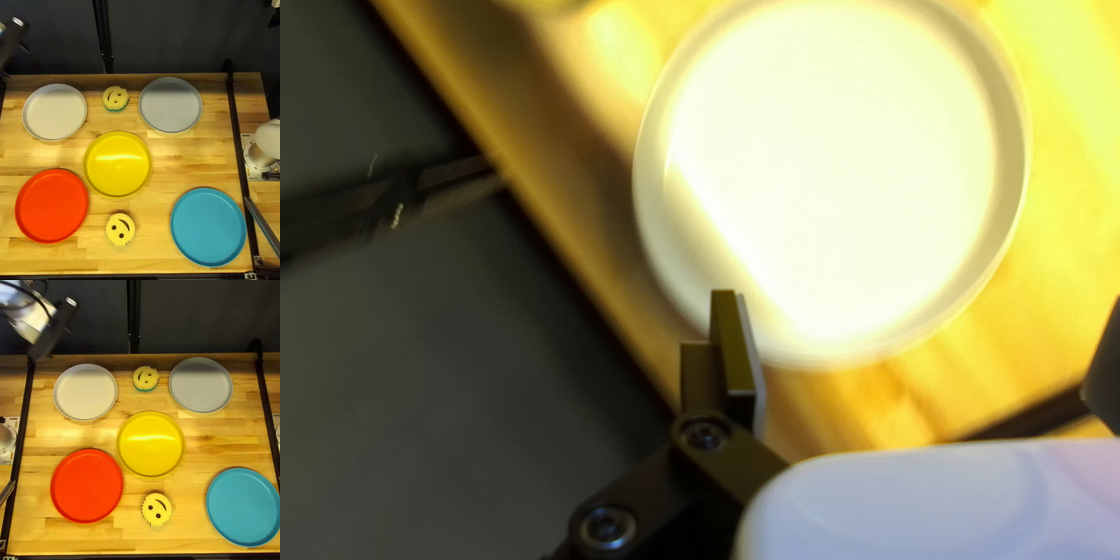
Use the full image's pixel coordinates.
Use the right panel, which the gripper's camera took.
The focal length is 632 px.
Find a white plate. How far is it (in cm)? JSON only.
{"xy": [834, 166], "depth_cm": 42.6}
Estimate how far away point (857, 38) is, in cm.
39.7
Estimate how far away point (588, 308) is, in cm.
55.3
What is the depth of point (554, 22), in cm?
43.5
